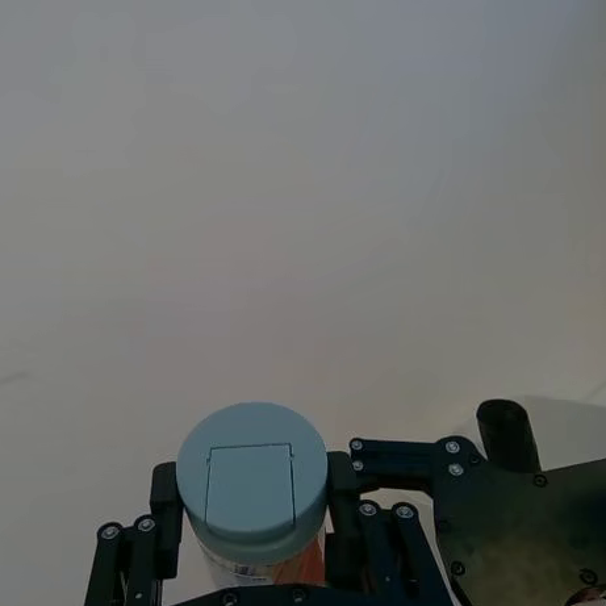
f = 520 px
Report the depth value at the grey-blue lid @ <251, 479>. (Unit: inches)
about 6.9 in
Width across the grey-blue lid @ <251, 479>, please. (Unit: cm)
about 4.9 cm
